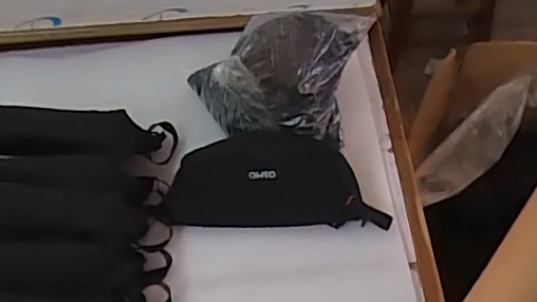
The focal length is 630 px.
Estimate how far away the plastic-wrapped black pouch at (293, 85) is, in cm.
67.3
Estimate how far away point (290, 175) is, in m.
0.615
